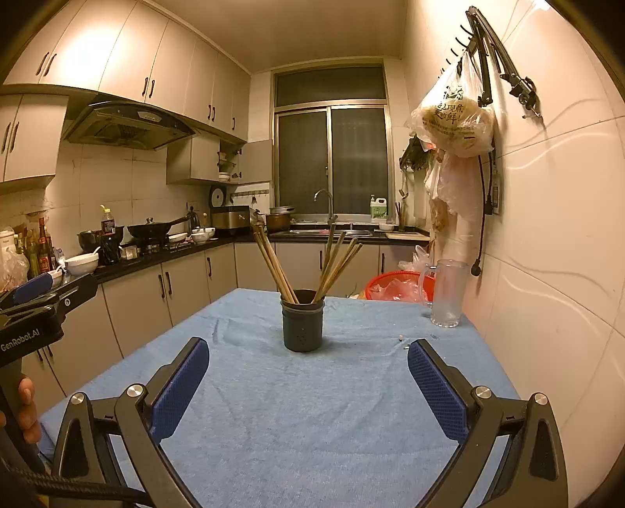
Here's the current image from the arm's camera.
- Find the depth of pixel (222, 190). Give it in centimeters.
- 222.9cm, roughly.
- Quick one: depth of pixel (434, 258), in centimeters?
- I'd say 129.2cm.
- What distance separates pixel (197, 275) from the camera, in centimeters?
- That's 142.5cm.
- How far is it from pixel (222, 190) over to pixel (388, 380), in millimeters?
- Best guess: 2346mm.
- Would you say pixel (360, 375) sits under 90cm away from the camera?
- yes
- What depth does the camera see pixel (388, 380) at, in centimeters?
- 34.6cm or so.
